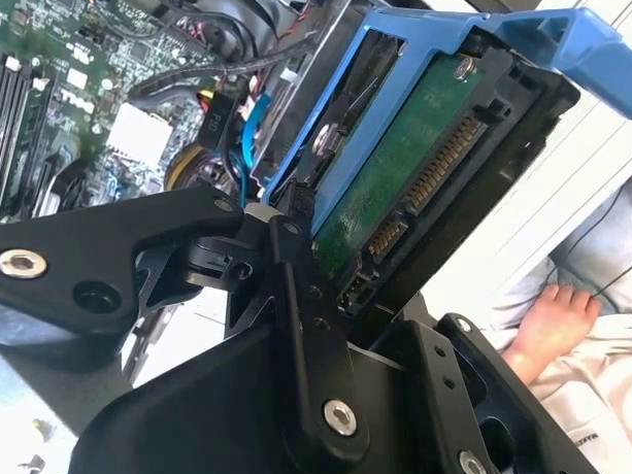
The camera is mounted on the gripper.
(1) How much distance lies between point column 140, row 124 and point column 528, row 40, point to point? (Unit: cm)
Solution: approx 32.7cm
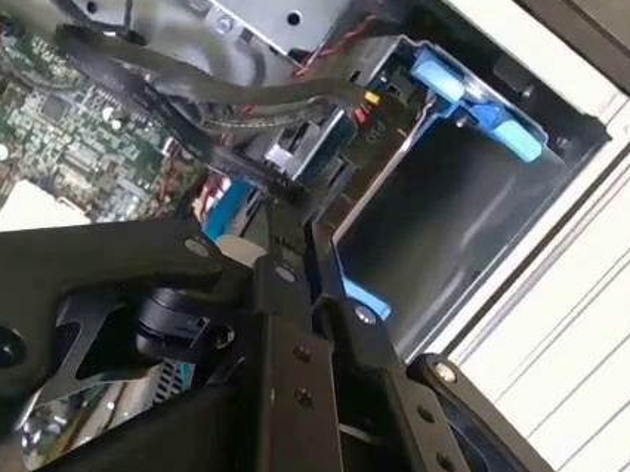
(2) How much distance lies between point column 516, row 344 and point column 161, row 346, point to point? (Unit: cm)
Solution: approx 33.8cm
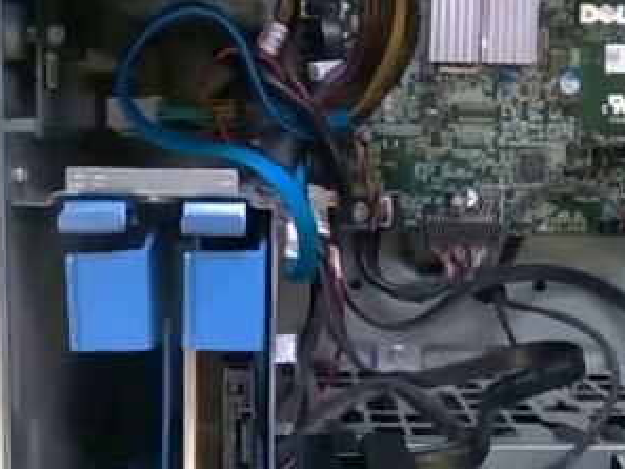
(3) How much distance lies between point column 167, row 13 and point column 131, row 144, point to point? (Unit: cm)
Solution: approx 4.3cm
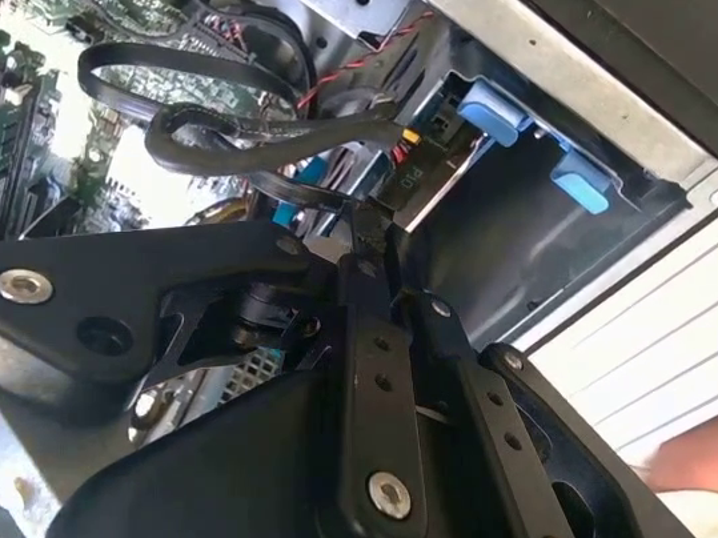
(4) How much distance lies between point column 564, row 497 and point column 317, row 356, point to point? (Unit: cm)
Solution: approx 5.2cm
